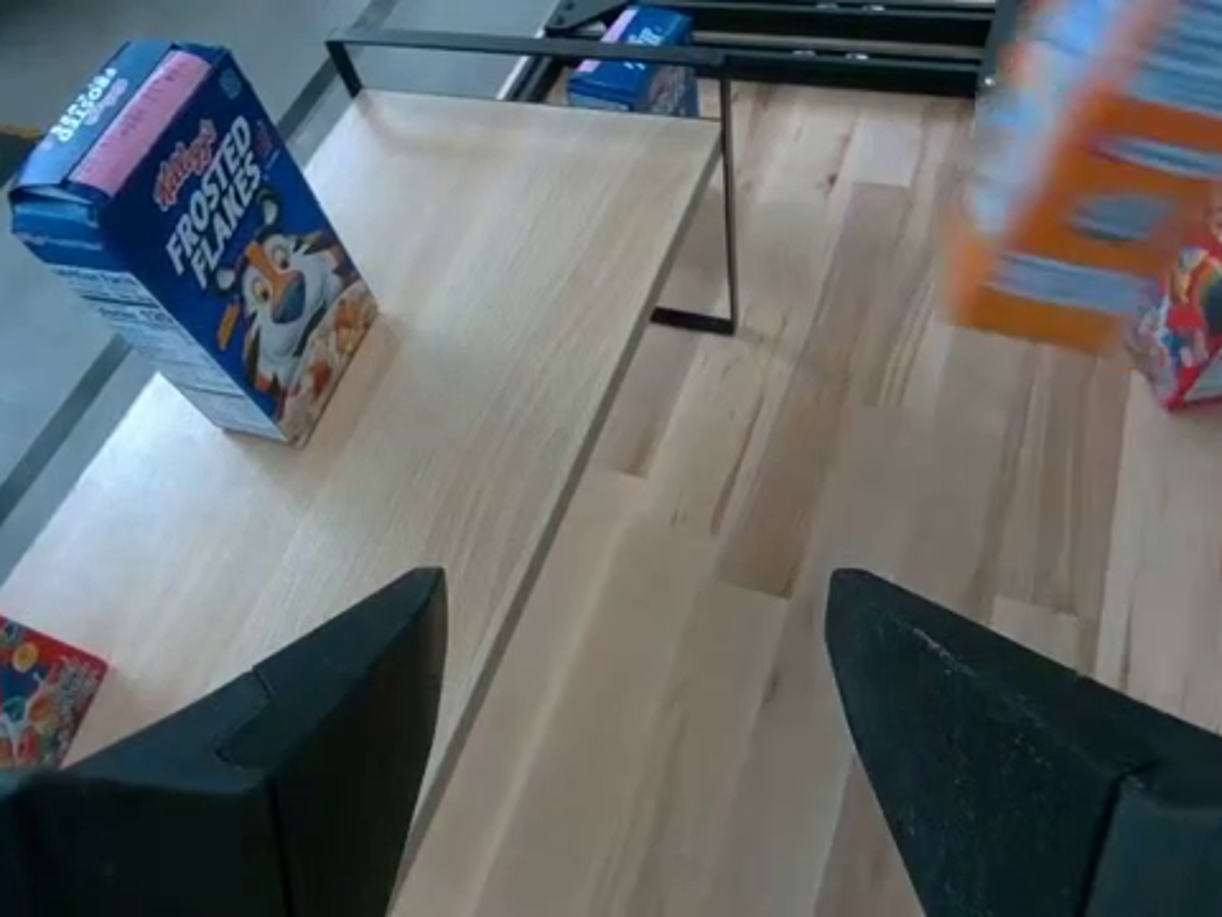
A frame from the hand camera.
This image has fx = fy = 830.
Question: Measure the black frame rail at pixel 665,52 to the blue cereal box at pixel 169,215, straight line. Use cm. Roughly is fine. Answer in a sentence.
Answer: The 3D distance between the black frame rail at pixel 665,52 and the blue cereal box at pixel 169,215 comes to 26 centimetres.

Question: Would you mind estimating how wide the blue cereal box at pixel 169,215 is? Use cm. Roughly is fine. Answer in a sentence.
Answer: The blue cereal box at pixel 169,215 has a width of 8 centimetres.

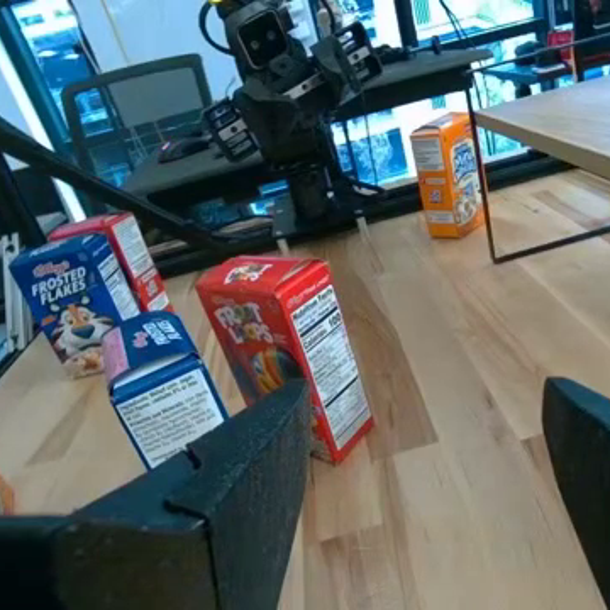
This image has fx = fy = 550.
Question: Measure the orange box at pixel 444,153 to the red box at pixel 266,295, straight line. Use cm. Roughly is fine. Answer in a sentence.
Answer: The 3D distance between the orange box at pixel 444,153 and the red box at pixel 266,295 comes to 35 centimetres.

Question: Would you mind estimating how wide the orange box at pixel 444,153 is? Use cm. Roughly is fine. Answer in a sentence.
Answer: The orange box at pixel 444,153 has a width of 7 centimetres.

